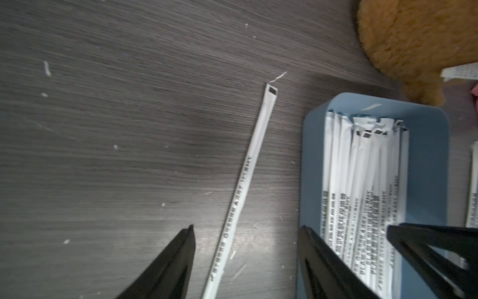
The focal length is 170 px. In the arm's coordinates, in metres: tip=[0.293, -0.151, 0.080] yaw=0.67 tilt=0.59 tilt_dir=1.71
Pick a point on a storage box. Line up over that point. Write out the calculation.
Storage box: at (426, 168)
Where the gripper would land: (220, 204)
Error right in the picture ≈ 0.256 m
Error up in the picture ≈ 0.025 m
Picture right, in the arm's axes = (cos(yaw), sin(yaw)) = (cos(0.67), sin(0.67)) = (0.784, 0.621)
Picture up, in the arm's axes = (-sin(yaw), cos(yaw)) = (-0.621, 0.784)
Move = error right * picture right + error up * picture up = 0.256 * (0.784, 0.621) + 0.025 * (-0.621, 0.784) = (0.185, 0.179) m
Target = tip + move = (0.293, -0.151) + (0.185, 0.179) = (0.478, 0.028) m
Length of the move = sqrt(0.185^2 + 0.179^2) = 0.257 m
Lined up before the move (within 0.02 m)? 0.257 >= 0.02, so no
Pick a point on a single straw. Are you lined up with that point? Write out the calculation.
Single straw: at (242, 186)
Where the gripper would land: (220, 204)
Error right in the picture ≈ 0.021 m
Error up in the picture ≈ 0.014 m
Picture right, in the arm's axes = (cos(yaw), sin(yaw)) = (cos(0.67), sin(0.67)) = (0.784, 0.621)
Picture up, in the arm's axes = (-sin(yaw), cos(yaw)) = (-0.621, 0.784)
Move = error right * picture right + error up * picture up = 0.021 * (0.784, 0.621) + 0.014 * (-0.621, 0.784) = (0.008, 0.024) m
Target = tip + move = (0.293, -0.151) + (0.008, 0.024) = (0.301, -0.127) m
Length of the move = sqrt(0.008^2 + 0.024^2) = 0.025 m
Lined up (within 0.02 m)? 0.025 >= 0.02, so no
